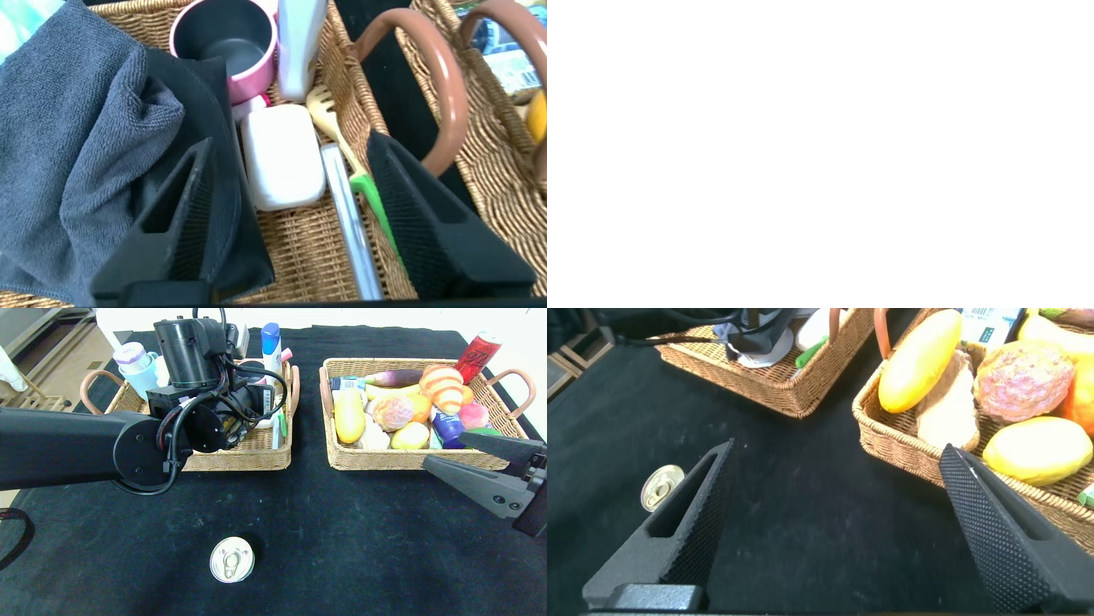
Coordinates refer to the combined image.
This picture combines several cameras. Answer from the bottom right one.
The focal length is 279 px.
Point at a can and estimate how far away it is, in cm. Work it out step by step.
Pixel: (661, 486)
Edges: (641, 504), (677, 465)
Apparent span = sqrt((677 - 641)^2 + (504 - 465)^2) = 53 px
Real span: about 6.6 cm
Depth = focal length * real span / apparent span = 279 * 6.6 / 53 = 34.7 cm
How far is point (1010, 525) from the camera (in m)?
0.08
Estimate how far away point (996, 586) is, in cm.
8.4
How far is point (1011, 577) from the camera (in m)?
0.08
